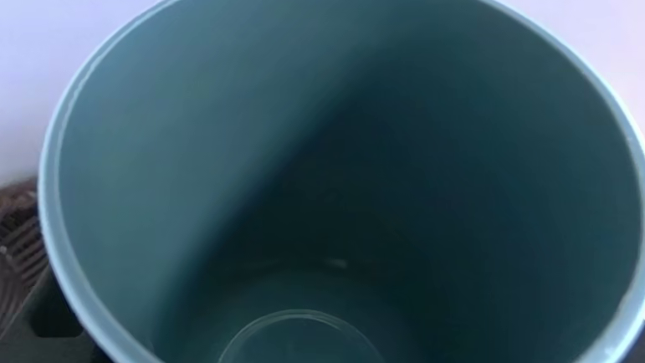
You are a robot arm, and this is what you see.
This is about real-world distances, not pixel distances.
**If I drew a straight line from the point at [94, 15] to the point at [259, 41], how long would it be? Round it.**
10 cm

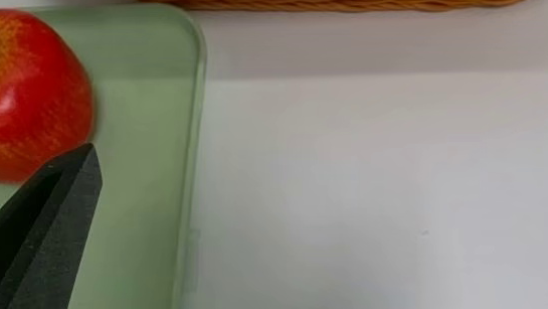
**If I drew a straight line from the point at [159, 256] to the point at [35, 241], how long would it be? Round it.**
22 cm

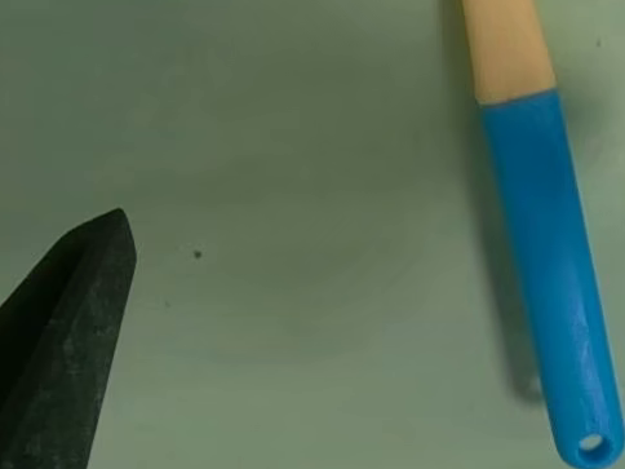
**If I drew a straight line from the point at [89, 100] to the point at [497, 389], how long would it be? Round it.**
10 cm

